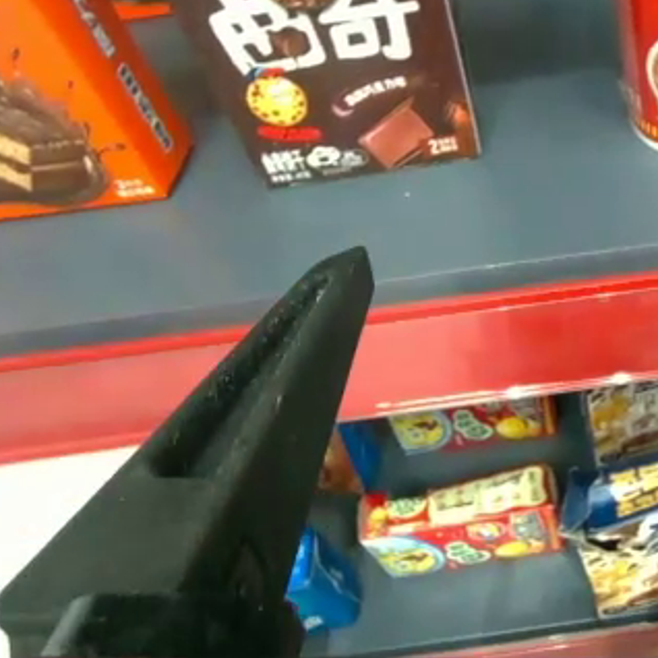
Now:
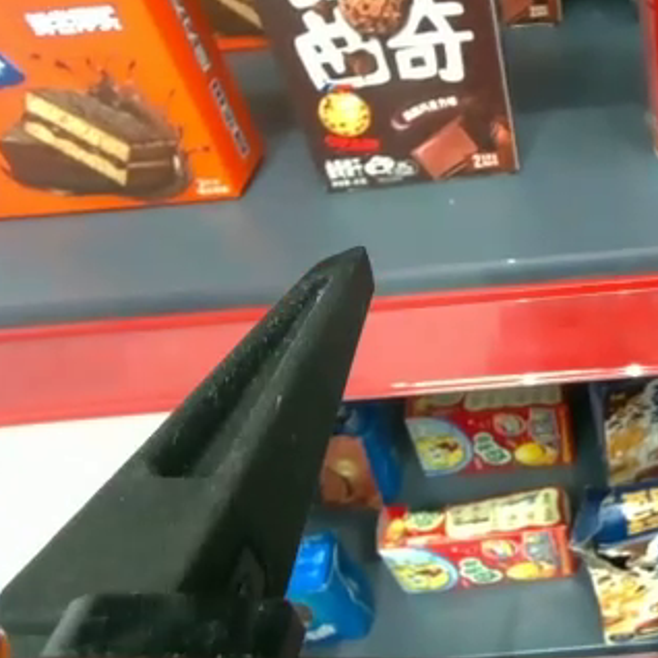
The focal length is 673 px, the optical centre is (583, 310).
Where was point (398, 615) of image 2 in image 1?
[386, 600]
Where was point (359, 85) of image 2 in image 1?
[290, 68]
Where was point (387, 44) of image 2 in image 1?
[319, 20]
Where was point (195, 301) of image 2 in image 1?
[123, 326]
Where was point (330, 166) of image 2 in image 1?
[267, 160]
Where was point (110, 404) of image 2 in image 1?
[38, 444]
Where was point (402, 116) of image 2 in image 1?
[344, 101]
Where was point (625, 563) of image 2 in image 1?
[616, 546]
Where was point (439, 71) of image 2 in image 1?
[382, 48]
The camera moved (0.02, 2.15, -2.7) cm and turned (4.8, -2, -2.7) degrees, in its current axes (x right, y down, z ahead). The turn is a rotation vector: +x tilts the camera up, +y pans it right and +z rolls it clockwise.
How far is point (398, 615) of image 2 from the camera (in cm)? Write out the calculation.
In image 1: (386, 600)
Lens distortion: small
With the camera's turn undone = (386, 600) rotated by (-4.8, 2, 2.7) degrees = (389, 657)
Disparity in y = 657 - 615 = 42 px
Pixels from centre = 657 - 310 = 347 px
Depth = (focal length · move down - pixels from centre · move ahead) / disparity = (673 · 2.15 - 347 · (-2.7)) / 42 = (1446.95 - (-936.9)) / 42 = 2383.85 / 42 = 56.8 cm
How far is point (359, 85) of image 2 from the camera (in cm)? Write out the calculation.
In image 1: (290, 68)
Lens distortion: small
With the camera's turn undone = (290, 68) rotated by (-4.8, 2, 2.7) degrees = (335, 120)
Disparity in y = 120 - 85 = 35 px
Pixels from centre = 120 - 310 = -190 px
Depth = (focal length · move down - pixels from centre · move ahead) / disparity = (673 · 2.15 - (-190) · (-2.7)) / 35 = (1446.95 - 513) / 35 = 933.95 / 35 = 26.7 cm
